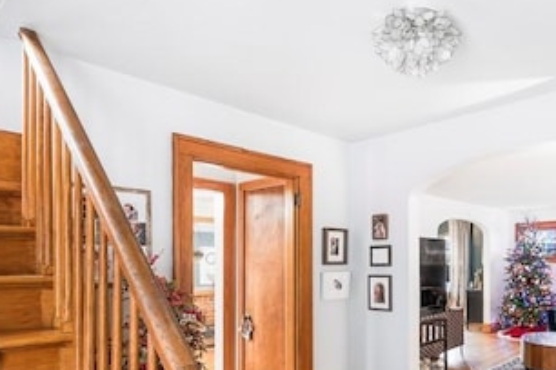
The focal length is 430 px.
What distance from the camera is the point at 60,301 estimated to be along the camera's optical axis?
173 centimetres

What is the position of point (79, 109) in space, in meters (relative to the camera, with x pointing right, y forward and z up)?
(-0.94, 2.68, 0.34)

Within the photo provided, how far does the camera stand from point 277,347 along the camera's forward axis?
10.7ft

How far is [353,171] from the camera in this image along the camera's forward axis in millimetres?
3679

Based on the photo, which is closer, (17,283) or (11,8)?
(17,283)

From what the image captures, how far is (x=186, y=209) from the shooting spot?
2.83 m

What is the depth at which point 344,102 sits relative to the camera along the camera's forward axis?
9.40 feet

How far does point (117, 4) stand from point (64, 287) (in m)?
1.14

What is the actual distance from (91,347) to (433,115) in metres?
2.41

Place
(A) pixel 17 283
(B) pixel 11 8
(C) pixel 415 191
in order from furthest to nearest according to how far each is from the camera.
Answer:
1. (C) pixel 415 191
2. (B) pixel 11 8
3. (A) pixel 17 283

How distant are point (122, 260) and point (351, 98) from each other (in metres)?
1.92

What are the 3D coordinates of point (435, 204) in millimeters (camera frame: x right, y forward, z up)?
(2650, 6866, -303)

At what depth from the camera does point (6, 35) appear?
2.51 m

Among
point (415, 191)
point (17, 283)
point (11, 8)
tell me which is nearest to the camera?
point (17, 283)

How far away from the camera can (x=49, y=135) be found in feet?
6.70

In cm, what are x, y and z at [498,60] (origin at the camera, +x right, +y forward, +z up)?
(112, 209, 63)

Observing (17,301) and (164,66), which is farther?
(164,66)

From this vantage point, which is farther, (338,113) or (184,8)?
(338,113)

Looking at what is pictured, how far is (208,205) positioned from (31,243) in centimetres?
502

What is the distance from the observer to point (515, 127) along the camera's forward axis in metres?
2.55

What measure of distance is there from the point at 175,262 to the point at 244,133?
3.29 feet

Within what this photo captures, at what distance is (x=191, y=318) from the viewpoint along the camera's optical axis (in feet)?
7.25

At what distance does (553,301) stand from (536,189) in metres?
2.23
